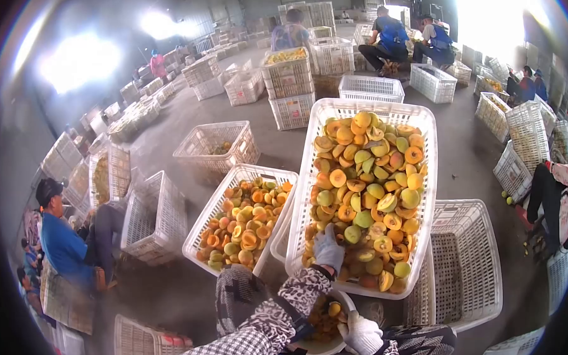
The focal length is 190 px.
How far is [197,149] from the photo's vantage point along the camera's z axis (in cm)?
141.5

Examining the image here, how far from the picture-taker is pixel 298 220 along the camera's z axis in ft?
1.68

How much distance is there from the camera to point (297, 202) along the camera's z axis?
0.51 meters

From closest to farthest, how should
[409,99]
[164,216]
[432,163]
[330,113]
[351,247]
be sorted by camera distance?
1. [432,163]
2. [351,247]
3. [330,113]
4. [164,216]
5. [409,99]

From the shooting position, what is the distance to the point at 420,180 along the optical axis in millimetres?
410

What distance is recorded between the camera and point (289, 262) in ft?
1.63

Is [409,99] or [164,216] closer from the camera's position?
[164,216]

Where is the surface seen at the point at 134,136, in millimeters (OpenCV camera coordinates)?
(-2498, -676, 2459)

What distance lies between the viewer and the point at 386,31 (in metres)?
1.49

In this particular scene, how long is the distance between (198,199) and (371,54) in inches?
93.04

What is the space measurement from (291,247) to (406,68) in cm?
228.1

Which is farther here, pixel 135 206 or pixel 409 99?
pixel 409 99

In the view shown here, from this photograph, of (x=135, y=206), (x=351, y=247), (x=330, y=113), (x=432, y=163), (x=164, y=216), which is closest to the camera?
(x=432, y=163)

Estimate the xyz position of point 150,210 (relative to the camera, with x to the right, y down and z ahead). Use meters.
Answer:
(-1.001, 0.246, 1.180)

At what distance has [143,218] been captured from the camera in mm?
1073

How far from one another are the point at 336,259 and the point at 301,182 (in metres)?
0.22

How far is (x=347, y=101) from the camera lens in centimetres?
48.2

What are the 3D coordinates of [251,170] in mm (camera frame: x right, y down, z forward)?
(-156, -36, 927)

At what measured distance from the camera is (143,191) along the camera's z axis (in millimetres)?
1144

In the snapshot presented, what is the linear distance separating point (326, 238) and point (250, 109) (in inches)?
71.06

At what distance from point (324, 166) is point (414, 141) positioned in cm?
27.4

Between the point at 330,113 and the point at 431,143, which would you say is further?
the point at 330,113

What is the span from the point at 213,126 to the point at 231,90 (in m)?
0.92
